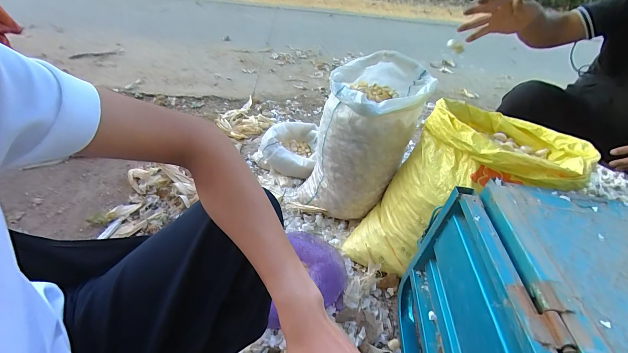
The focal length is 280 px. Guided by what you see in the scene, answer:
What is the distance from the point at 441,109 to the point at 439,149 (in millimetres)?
105

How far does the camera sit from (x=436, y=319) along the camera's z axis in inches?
24.19

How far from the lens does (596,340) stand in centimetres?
33.5

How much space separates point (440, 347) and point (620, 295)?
1.027 feet

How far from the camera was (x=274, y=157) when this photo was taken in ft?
3.816

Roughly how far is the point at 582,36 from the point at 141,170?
66.57 inches

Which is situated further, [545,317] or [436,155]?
[436,155]

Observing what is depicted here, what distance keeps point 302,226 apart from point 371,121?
45.0cm

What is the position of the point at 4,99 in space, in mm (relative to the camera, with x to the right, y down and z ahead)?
(-229, -57, 205)

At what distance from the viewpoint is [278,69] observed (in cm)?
199.0

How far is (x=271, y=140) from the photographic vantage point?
1.173 meters

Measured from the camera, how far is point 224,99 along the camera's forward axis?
165.3 centimetres

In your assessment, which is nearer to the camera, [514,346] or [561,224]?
[514,346]

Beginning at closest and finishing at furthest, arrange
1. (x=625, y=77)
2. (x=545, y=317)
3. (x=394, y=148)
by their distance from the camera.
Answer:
(x=545, y=317) < (x=394, y=148) < (x=625, y=77)

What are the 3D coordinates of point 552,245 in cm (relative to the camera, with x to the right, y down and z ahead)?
(38.6, 11.2, 44.9)

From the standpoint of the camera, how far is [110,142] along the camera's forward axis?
28.3 centimetres

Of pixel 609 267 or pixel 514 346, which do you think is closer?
pixel 514 346

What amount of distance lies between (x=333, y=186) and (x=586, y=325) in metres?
0.679

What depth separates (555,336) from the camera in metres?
0.341

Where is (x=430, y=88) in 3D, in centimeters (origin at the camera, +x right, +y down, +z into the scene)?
(34.2, -25.7, 81.5)

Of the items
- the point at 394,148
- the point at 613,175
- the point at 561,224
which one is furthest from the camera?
the point at 613,175

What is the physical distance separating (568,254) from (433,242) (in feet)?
0.787

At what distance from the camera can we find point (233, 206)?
319 millimetres
